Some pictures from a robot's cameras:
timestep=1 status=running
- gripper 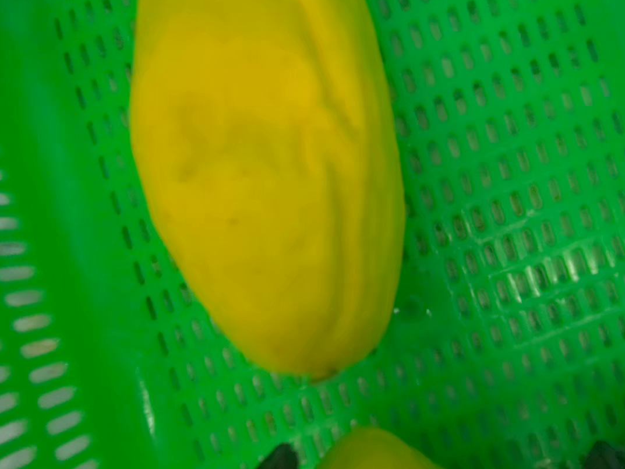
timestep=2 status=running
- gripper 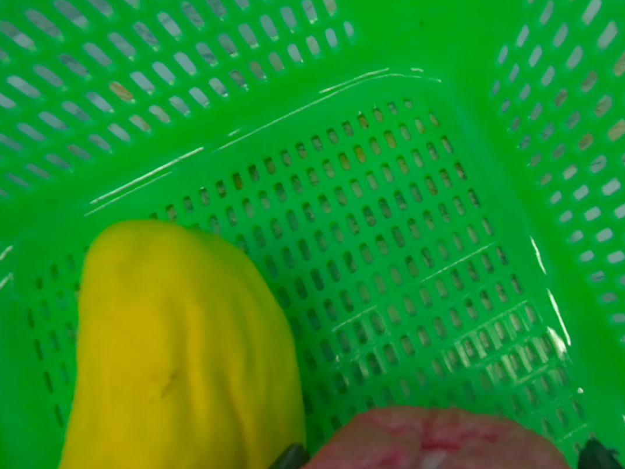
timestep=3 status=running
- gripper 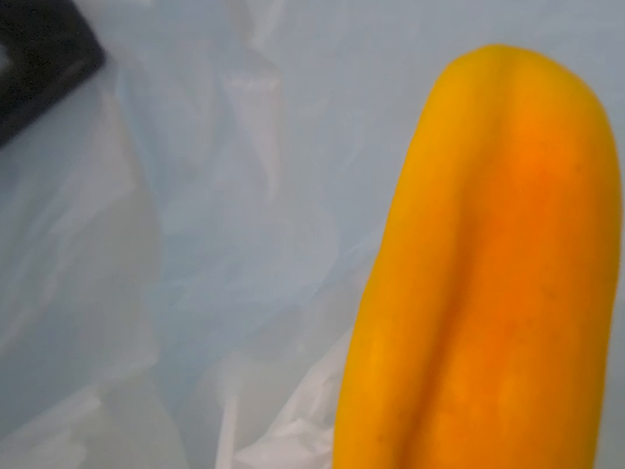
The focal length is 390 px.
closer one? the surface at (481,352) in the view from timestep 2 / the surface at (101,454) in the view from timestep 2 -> the surface at (101,454) in the view from timestep 2
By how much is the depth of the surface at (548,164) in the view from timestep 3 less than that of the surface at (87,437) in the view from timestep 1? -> 3.4 in
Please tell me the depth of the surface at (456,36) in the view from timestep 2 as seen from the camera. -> around 5.2 in
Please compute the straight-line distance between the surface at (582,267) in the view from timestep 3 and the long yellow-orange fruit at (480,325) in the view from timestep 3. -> around 0.7 in
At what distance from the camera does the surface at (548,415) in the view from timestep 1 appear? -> around 4.3 in
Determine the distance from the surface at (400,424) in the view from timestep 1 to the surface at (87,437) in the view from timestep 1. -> around 3.7 in
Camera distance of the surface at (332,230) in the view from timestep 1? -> around 3.1 in
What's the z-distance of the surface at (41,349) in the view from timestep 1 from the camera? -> around 5.7 in
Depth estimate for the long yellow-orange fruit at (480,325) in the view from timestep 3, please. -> around 2.2 in
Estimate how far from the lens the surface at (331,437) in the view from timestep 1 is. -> around 5.2 in
